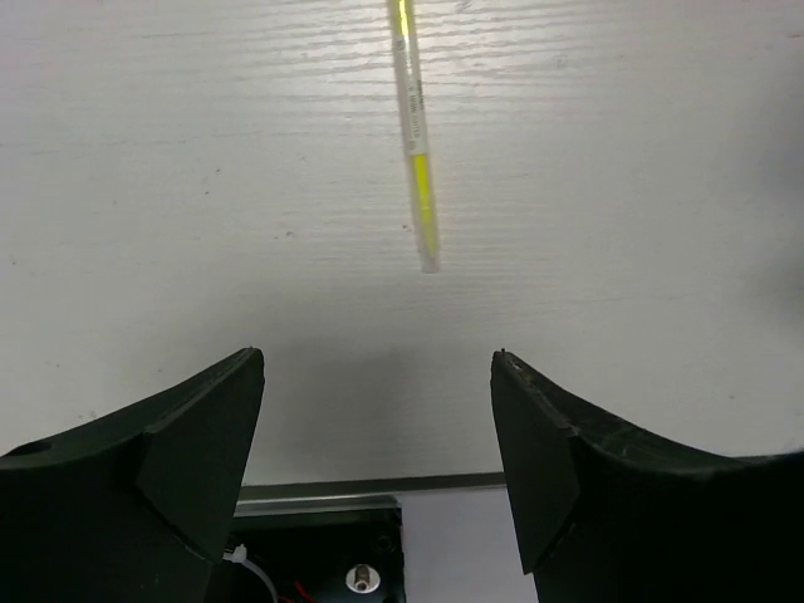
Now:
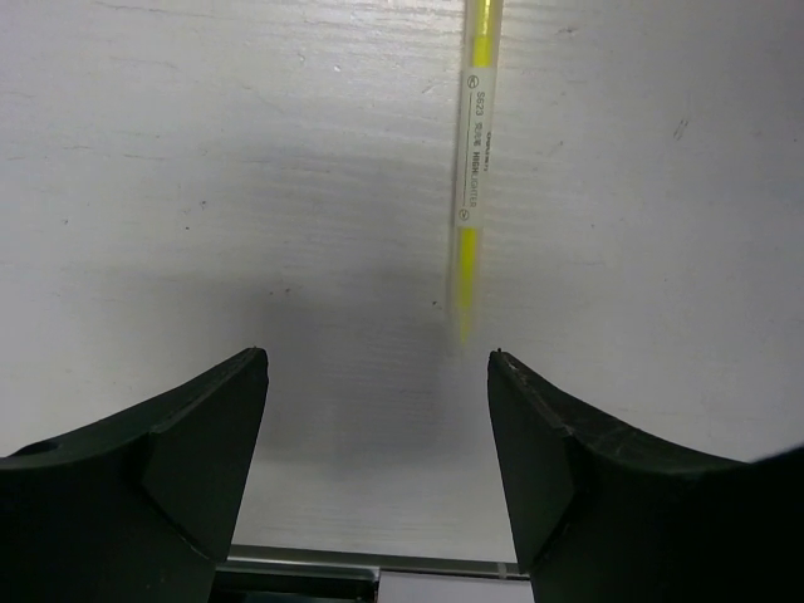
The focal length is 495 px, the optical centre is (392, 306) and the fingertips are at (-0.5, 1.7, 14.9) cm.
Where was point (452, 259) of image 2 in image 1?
[411, 184]
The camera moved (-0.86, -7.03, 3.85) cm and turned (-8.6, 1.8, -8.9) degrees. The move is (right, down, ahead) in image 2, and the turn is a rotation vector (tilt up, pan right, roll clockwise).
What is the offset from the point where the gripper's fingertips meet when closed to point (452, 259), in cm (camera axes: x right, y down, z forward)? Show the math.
Same point in image 1: (411, 184)
Lens distortion: small
Corrected for the turn = (411, 184) rotated by (8.6, -1.8, 8.9) degrees = (422, 106)
Parallax in y = 106 − 259 = -153 px
Pixels from centre = 106 − 306 = -200 px
Depth = (focal length × move down − pixels from centre × move ahead) ÷ parallax = (495 × (-7.03) − (-200) × 3.85) ÷ (-153) = (-3479.85 − (-770)) ÷ (-153) = -2709.85 ÷ (-153) = 17.7 cm
Right of the camera = (x − centre x) × depth ÷ focal length = (452 − 392) × 17.7 ÷ 495 = 2.1 cm
Down from the camera = (y − centre y) × depth ÷ focal length = (259 − 306) × 17.7 ÷ 495 = -1.7 cm
From the fingertips = (right, down, depth) − fingertips = (2.1, -1.7, 17.7) − (-0.5, 1.7, 14.9) = (2.6, -3.4, 2.8) cm
Between the fingers? no
